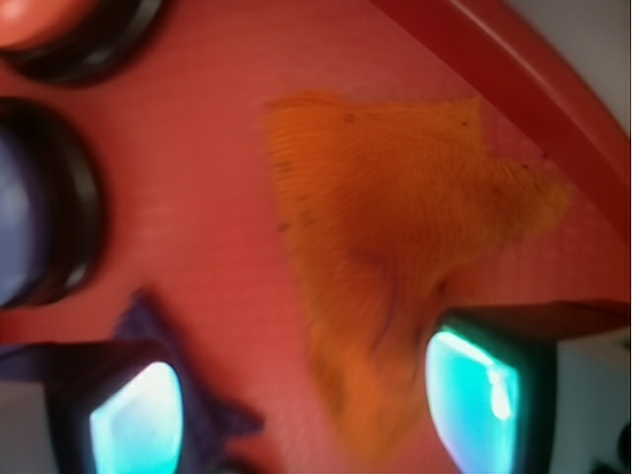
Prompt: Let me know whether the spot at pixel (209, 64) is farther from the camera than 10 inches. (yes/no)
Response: no

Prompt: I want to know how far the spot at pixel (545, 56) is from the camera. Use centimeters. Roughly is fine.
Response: 10

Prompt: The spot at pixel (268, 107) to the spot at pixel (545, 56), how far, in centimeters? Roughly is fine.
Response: 10

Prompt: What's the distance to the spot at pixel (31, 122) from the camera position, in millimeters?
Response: 106

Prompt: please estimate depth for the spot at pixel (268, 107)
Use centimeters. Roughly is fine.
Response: 12

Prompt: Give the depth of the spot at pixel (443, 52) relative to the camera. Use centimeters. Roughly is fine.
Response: 11

